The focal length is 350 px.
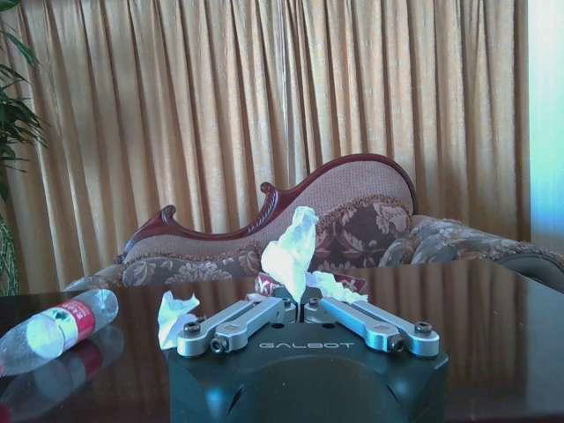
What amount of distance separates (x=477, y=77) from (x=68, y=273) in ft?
10.606

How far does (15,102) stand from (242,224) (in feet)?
4.921

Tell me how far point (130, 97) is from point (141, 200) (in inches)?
28.48

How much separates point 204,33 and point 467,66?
180.8 cm

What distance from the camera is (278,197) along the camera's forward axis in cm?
193.7

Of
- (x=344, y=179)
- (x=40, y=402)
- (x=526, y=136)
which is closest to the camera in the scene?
(x=40, y=402)

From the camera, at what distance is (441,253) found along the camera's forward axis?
3.497ft

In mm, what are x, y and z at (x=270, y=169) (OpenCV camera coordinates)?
(-58, -305, 2390)

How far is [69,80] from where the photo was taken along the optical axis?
238.0cm

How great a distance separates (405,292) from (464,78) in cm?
231.1

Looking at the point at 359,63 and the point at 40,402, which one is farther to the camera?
the point at 359,63

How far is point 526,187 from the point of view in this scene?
2.373 metres

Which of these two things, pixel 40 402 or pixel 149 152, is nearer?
pixel 40 402

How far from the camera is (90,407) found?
35.8 cm

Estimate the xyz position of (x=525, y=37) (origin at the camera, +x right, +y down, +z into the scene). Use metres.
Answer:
(1.638, -1.171, 2.275)

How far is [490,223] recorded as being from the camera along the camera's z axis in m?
2.451

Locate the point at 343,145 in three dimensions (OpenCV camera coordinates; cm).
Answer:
(45.8, -48.1, 244.6)

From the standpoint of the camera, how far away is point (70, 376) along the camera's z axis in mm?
419

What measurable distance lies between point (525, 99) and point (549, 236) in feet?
3.287

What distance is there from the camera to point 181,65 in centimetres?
235.0

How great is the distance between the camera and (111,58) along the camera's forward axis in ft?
7.739

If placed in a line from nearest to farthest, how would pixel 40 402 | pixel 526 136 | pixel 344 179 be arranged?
pixel 40 402, pixel 344 179, pixel 526 136
